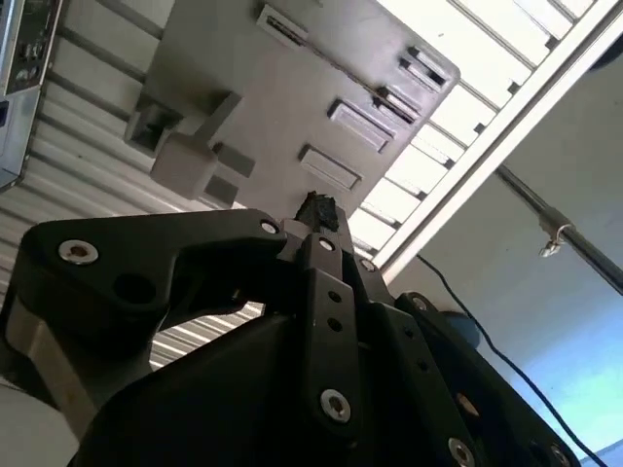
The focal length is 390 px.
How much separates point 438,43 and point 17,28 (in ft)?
0.982

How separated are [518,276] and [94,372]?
1.595m

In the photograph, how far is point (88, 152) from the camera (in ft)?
1.160

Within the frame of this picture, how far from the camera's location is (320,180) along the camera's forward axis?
1.176 ft

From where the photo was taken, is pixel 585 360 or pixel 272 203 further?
pixel 585 360

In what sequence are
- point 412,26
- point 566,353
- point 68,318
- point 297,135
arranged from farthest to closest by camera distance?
point 566,353 > point 297,135 > point 412,26 > point 68,318

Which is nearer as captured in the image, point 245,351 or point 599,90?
point 245,351

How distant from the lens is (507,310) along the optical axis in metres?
1.523

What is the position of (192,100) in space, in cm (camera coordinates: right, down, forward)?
(-10.0, -11.1, 32.4)

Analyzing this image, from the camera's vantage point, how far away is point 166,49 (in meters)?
0.304

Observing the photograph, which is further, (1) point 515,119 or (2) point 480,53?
(1) point 515,119

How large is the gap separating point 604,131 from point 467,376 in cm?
137.3

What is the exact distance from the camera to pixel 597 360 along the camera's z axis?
1.683m

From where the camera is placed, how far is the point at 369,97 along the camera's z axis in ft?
1.044

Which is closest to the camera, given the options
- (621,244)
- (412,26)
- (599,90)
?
(412,26)

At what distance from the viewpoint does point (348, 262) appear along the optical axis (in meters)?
0.123

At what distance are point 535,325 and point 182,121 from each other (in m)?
1.684

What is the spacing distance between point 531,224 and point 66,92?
4.524 feet

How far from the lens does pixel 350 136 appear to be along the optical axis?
0.335 meters

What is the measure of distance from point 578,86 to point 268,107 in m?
1.120

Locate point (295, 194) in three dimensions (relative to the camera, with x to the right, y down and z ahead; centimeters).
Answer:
(-1.4, -3.7, 36.7)

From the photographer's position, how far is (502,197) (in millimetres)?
1255

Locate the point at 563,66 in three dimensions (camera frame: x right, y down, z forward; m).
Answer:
(0.209, -0.138, 0.316)
